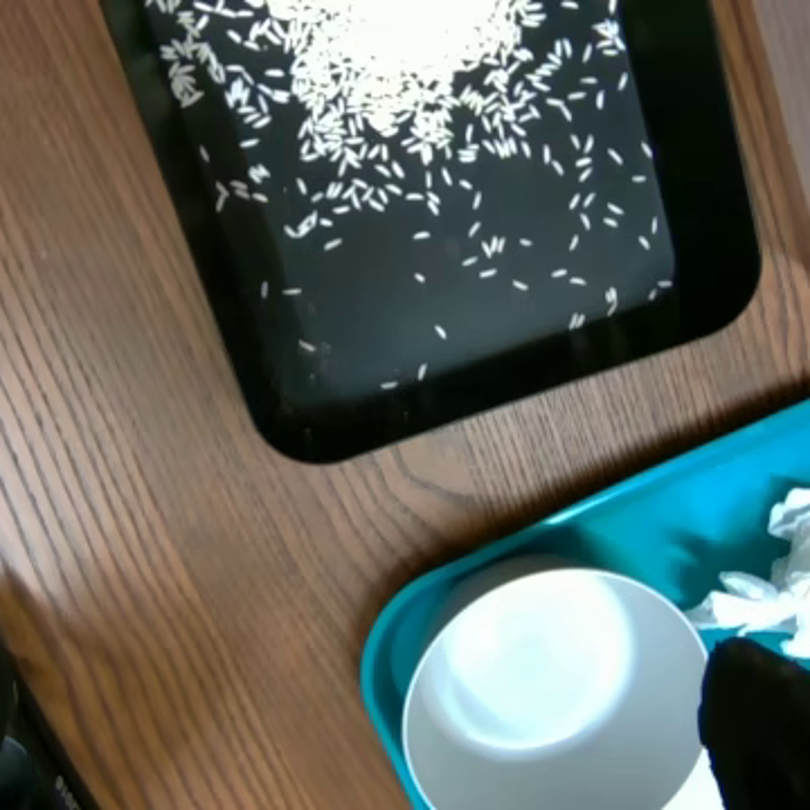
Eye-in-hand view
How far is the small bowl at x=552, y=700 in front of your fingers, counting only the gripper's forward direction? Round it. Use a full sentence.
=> The remaining forward travel before the fingers are even with the small bowl at x=552, y=700 is 16 cm.
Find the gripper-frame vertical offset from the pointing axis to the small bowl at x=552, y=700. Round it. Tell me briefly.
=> Shift 18 cm down.
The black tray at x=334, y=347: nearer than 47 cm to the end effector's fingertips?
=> yes
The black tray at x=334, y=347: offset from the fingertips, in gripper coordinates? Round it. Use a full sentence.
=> Go 1 cm to the left, 3 cm down and 20 cm forward.
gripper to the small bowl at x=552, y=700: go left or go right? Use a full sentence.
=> Compared with the jaws, the small bowl at x=552, y=700 is off to the right.
